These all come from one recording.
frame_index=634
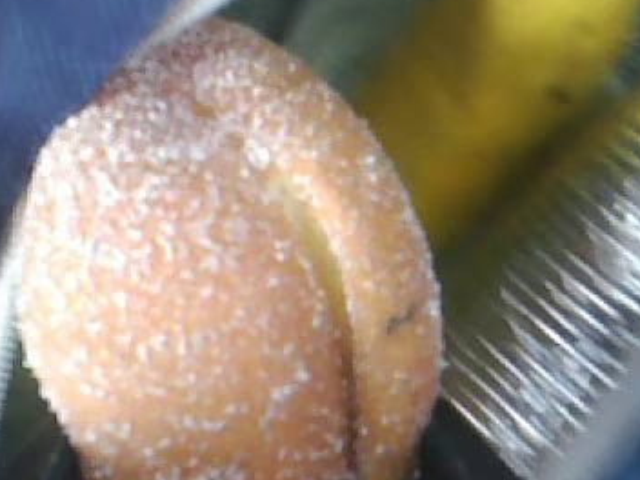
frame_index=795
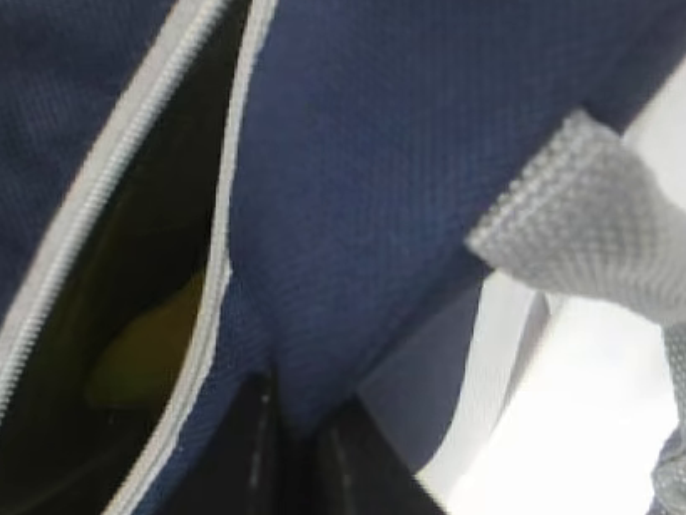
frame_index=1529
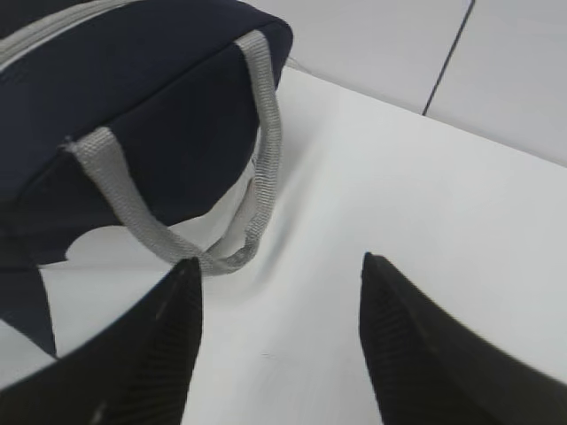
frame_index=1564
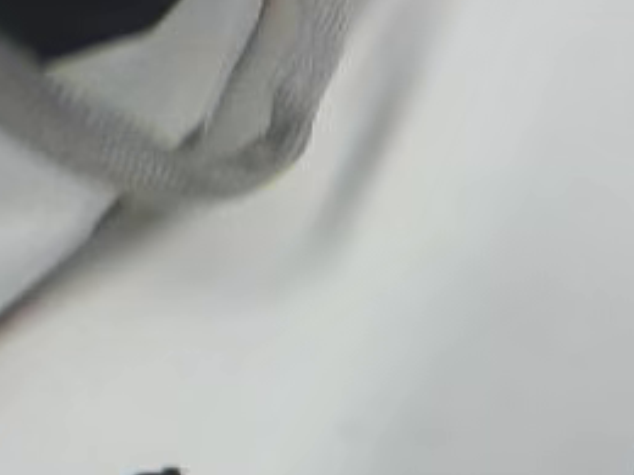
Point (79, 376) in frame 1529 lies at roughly 0.067 m from the camera.
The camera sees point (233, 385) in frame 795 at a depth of 0.124 m.
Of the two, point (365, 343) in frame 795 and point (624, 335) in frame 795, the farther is point (624, 335) in frame 795.
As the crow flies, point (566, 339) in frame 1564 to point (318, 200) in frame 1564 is 0.088 m.
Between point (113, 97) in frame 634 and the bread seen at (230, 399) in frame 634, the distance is 0.041 m.
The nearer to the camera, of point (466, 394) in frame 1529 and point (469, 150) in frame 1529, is point (466, 394) in frame 1529.
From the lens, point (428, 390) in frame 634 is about 0.110 m away.
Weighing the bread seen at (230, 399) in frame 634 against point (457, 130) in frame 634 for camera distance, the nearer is the bread seen at (230, 399) in frame 634.
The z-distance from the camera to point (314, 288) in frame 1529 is 0.363 m.
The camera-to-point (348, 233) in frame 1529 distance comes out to 0.403 m.
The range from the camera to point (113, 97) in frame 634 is 0.109 m.
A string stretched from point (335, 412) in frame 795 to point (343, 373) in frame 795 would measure 0.006 m.
